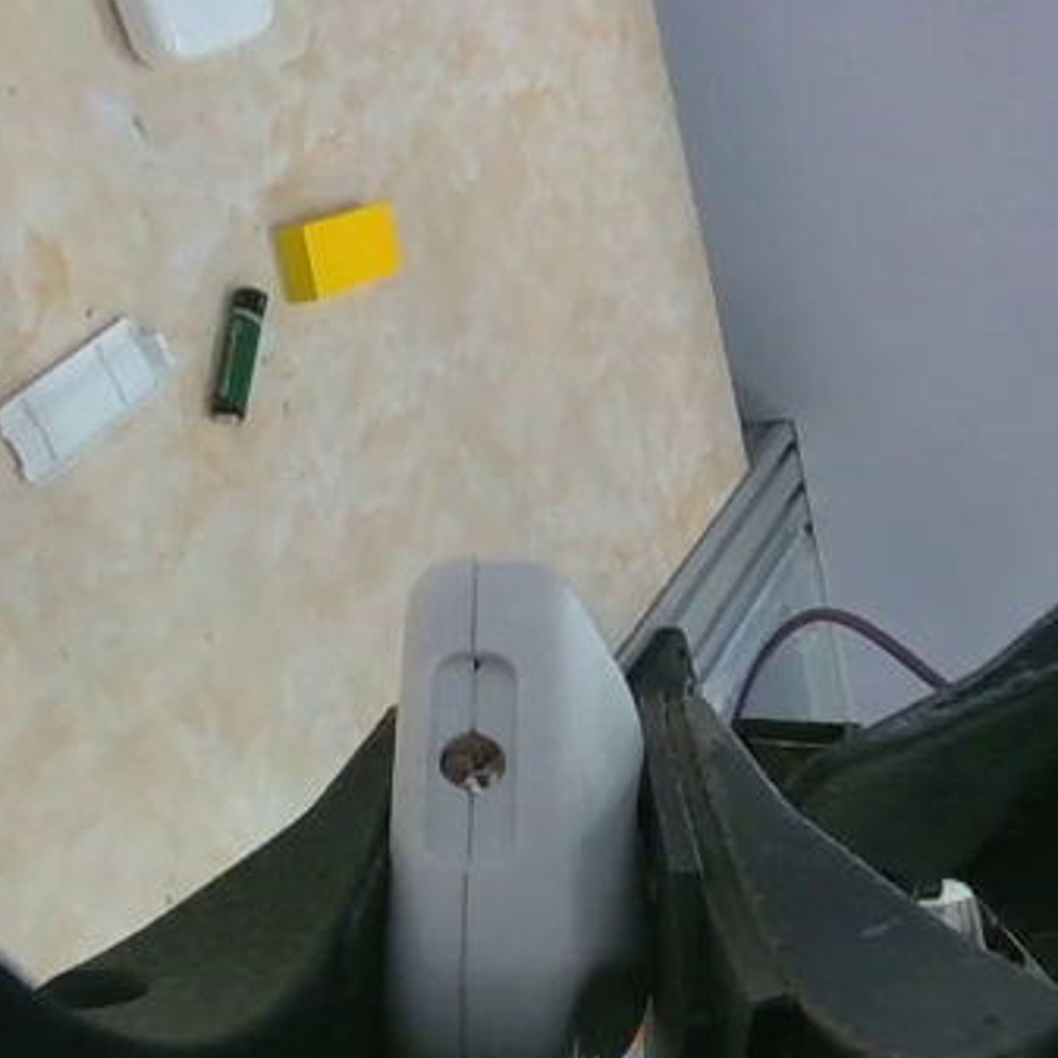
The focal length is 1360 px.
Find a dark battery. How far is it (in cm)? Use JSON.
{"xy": [240, 350], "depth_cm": 42.5}
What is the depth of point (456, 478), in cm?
54.1
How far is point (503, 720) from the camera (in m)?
0.109
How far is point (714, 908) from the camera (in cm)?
9.6
